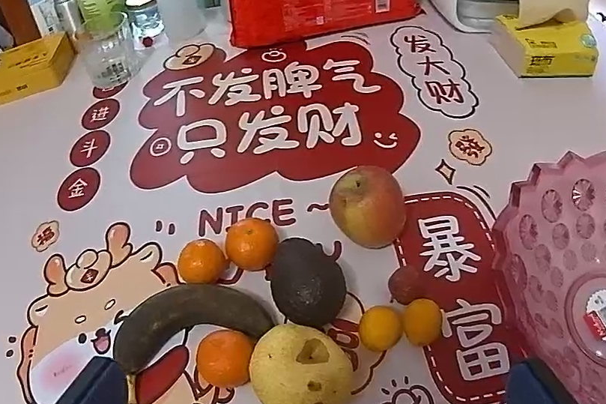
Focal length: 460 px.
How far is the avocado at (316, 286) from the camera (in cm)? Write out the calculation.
True span ≈ 6.0 cm
Edges: (270, 271), (345, 296)
Apparent span = √((345 − 270)² + (296 − 271)²) = 79 px
Distance from the camera = focal length × true span ÷ apparent span = 460 × 6.0 ÷ 79 = 34.9 cm
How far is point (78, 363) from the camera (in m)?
0.35
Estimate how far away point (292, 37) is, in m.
0.61
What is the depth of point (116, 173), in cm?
48.4
